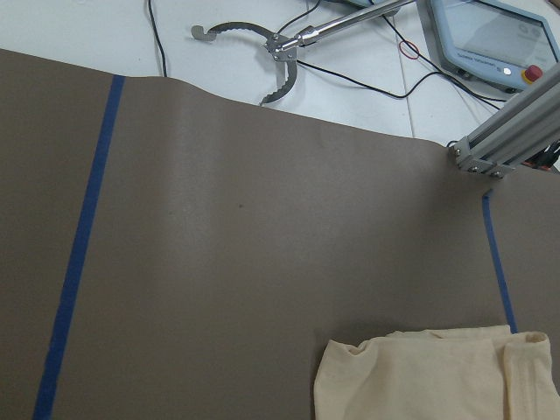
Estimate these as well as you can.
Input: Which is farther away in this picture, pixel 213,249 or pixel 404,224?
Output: pixel 404,224
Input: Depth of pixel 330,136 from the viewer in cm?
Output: 42.6
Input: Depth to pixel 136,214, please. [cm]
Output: 32.4
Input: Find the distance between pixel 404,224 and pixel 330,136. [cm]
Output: 11.8
